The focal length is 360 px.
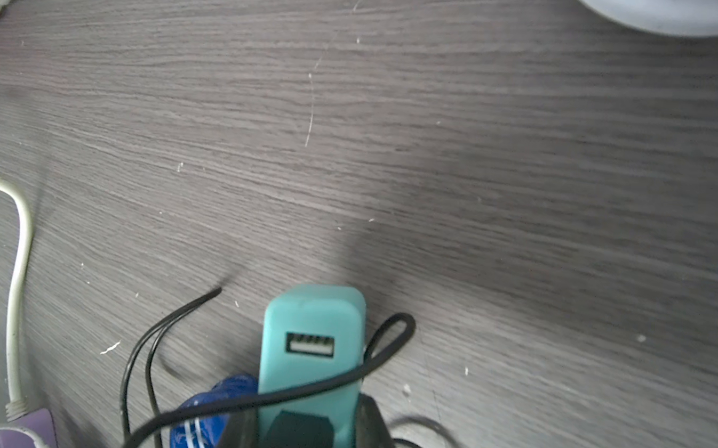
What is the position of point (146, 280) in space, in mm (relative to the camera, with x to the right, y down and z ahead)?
(-127, 32, 203)

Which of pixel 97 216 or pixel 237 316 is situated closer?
pixel 237 316

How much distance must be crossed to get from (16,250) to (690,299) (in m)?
0.406

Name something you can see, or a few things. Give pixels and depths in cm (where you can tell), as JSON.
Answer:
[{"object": "black cable plug", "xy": [296, 436]}, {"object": "blue electric shaver", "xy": [192, 440], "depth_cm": 15.0}, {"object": "teal USB adapter", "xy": [312, 364], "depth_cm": 9.1}]

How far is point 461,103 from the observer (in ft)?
0.433

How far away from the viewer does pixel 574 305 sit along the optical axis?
0.121 meters

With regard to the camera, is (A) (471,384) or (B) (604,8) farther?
(A) (471,384)

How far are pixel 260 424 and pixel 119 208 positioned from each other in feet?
0.609

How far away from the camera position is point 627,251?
11.6cm

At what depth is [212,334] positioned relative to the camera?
0.602 ft

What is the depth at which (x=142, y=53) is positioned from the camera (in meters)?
0.199

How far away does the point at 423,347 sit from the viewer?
0.141 meters

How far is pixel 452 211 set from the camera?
0.135 m

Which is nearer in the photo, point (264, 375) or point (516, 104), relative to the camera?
point (264, 375)

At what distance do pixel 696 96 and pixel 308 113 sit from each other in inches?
4.97

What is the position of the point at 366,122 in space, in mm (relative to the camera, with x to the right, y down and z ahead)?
(2, -39, 146)

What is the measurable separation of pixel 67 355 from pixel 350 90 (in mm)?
267

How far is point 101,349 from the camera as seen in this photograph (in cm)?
22.4
